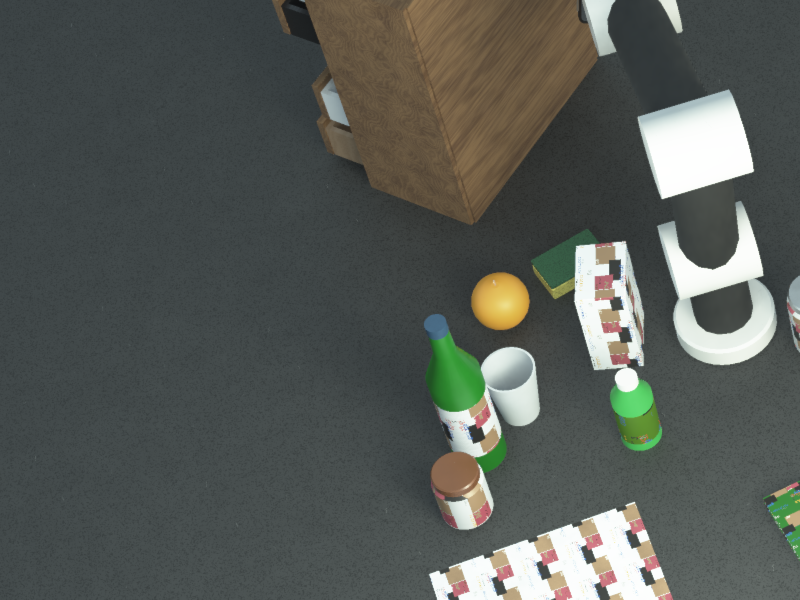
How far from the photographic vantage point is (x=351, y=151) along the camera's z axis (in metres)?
4.341

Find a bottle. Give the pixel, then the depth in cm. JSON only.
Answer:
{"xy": [462, 398], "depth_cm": 383.4}

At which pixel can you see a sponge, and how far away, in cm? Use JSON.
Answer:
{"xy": [561, 264], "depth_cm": 412.7}

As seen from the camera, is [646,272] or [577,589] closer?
[577,589]

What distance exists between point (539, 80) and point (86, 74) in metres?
0.804

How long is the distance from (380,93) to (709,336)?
0.590 meters

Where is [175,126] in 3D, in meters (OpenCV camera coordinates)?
(-0.355, -0.275, 4.511)

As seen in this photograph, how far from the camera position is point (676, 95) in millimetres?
3592

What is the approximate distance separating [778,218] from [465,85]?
19.45 inches

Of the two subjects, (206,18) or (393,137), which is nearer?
(393,137)

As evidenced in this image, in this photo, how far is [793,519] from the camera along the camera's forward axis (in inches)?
149.47

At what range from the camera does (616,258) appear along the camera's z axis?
3939 mm

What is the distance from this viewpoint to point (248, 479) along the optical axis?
4054 millimetres

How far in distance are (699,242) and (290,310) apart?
732mm

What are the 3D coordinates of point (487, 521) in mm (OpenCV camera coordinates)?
(120, 305, 3919)

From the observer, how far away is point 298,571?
3.938 meters

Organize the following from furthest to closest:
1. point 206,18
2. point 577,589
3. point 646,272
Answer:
point 206,18 → point 646,272 → point 577,589

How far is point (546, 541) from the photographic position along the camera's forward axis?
387.7cm

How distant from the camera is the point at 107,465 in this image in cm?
412.6
